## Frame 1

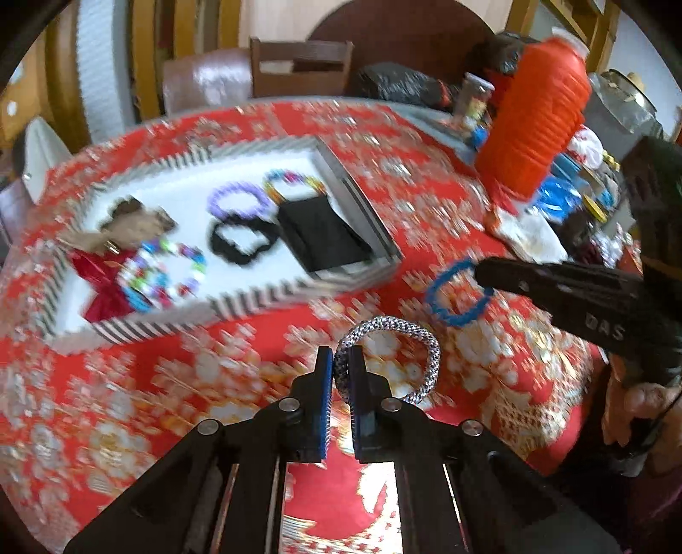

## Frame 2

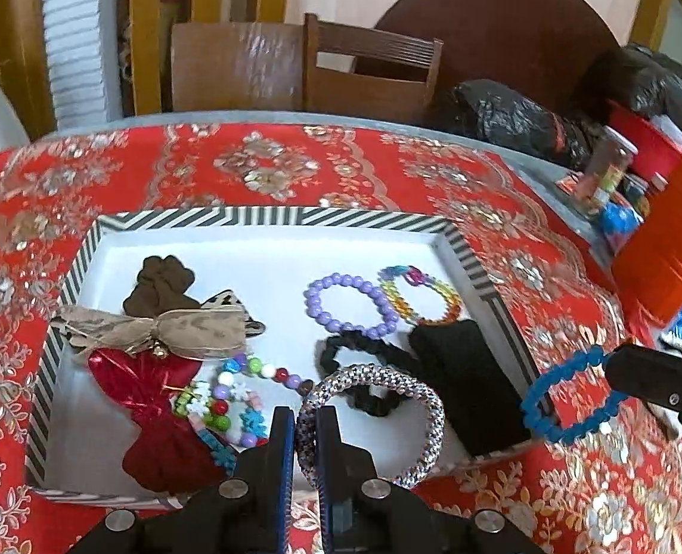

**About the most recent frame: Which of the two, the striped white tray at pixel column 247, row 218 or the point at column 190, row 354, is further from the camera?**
The striped white tray at pixel column 247, row 218

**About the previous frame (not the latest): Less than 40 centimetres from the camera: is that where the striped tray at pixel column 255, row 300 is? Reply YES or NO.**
YES

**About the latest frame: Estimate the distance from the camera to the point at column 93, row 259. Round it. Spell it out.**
Twenty-five centimetres

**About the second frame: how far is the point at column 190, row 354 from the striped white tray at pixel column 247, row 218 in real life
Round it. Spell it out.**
Fourteen centimetres

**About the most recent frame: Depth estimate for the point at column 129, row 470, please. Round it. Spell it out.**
Fourteen centimetres

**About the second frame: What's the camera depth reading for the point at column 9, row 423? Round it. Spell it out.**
Fifteen centimetres

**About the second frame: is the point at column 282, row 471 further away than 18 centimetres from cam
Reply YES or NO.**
NO

